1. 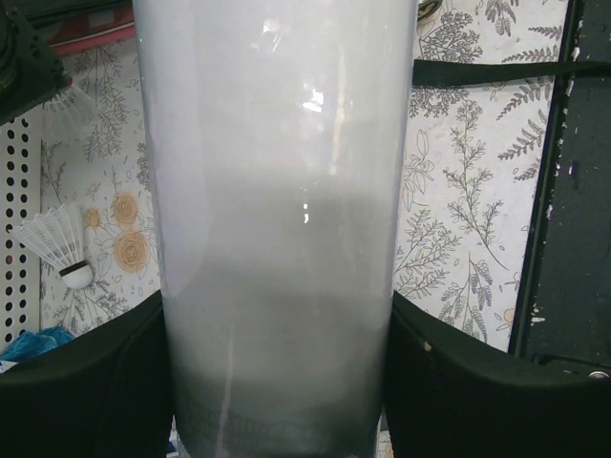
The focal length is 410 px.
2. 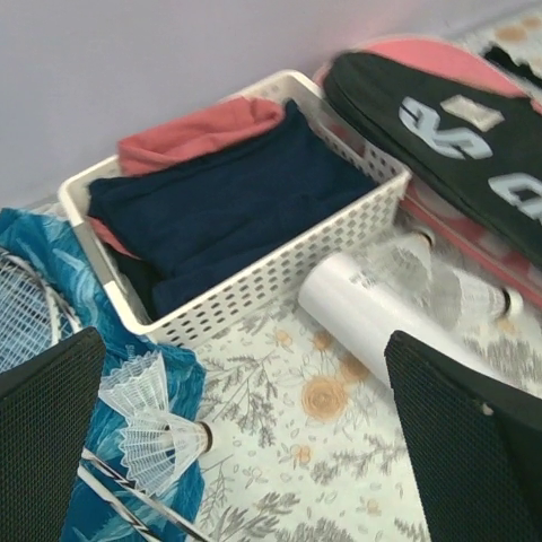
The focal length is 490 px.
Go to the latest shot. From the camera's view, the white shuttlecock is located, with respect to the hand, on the left.
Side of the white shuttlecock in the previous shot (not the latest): left.
